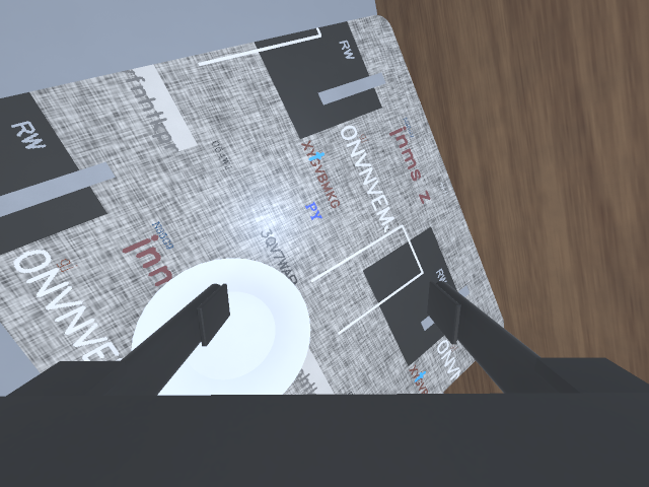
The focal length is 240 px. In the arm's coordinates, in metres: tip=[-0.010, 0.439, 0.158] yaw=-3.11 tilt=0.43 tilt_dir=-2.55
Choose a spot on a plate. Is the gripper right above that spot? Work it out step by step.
Plate: at (247, 337)
Where the gripper would land: (284, 273)
Gap right in the picture ~ -0.035 m
Gap up in the picture ~ -0.057 m
Picture right, in the arm's axes = (cos(yaw), sin(yaw)) = (cos(-3.11), sin(-3.11)) = (-1.000, -0.032)
Picture up, in the arm's axes = (-sin(yaw), cos(yaw)) = (0.032, -1.000)
Move = gap right * picture right + gap up * picture up = -0.035 * (-1.000, -0.032) + (-0.057) * (0.032, -1.000) = (0.033, 0.058) m
Target = tip + move = (-0.010, 0.439) + (0.033, 0.058) = (0.023, 0.497) m
Length of the move = sqrt(0.033**2 + 0.058**2) = 0.067 m
Lined up (within 0.02 m)? 0.067 >= 0.02, so no
